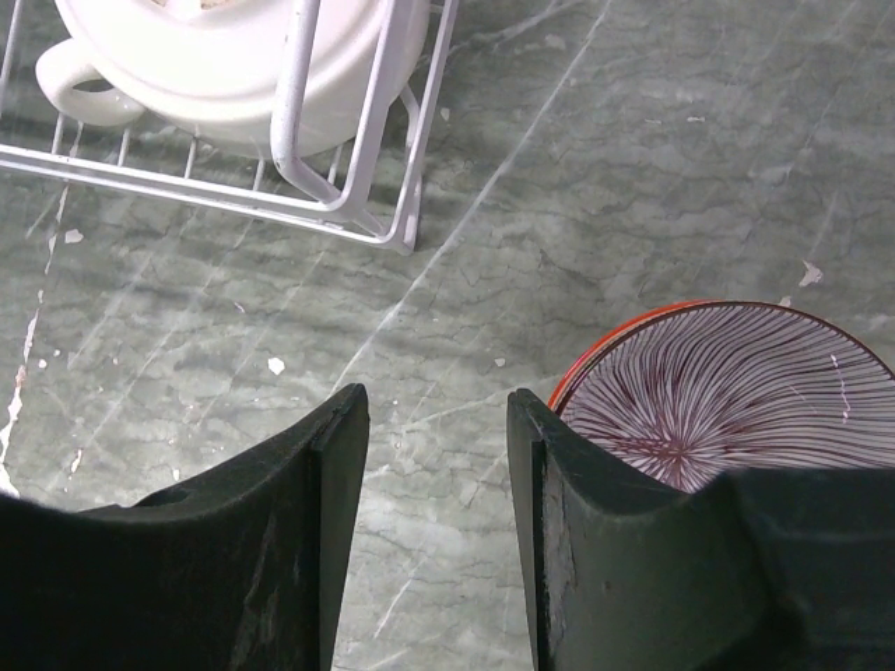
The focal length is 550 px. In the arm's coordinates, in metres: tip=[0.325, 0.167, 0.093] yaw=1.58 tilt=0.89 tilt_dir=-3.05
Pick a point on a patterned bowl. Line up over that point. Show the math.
Patterned bowl: at (697, 390)
Going straight down, the gripper lands at: (471, 372)
Gap right in the image: about 0.082 m
Gap up in the image: about -0.004 m
Image right, in the arm's axes = (cos(yaw), sin(yaw)) = (cos(1.58), sin(1.58)) = (-0.009, 1.000)
Image up, in the arm's axes = (-sin(yaw), cos(yaw)) = (-1.000, -0.009)
Move = gap right * image right + gap up * image up = 0.082 * (-0.009, 1.000) + (-0.004) * (-1.000, -0.009) = (0.003, 0.082) m
New position = tip + move = (0.325, 0.167) + (0.003, 0.082) = (0.328, 0.249) m
Length of the move = sqrt(0.003^2 + 0.082^2) = 0.082 m
Already lined up (within 0.02 m)? 0.082 >= 0.02, so no
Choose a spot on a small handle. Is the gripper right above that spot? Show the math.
Small handle: at (63, 69)
Going straight down, the gripper lands at: (471, 372)
Gap right in the image: about -0.115 m
Gap up in the image: about 0.094 m
Image right, in the arm's axes = (cos(yaw), sin(yaw)) = (cos(1.58), sin(1.58)) = (-0.009, 1.000)
Image up, in the arm's axes = (-sin(yaw), cos(yaw)) = (-1.000, -0.009)
Move = gap right * image right + gap up * image up = -0.115 * (-0.009, 1.000) + 0.094 * (-1.000, -0.009) = (-0.093, -0.116) m
New position = tip + move = (0.325, 0.167) + (-0.093, -0.116) = (0.232, 0.051) m
Length of the move = sqrt((-0.093)^2 + (-0.116)^2) = 0.149 m
Lined up (within 0.02 m)? 0.149 >= 0.02, so no
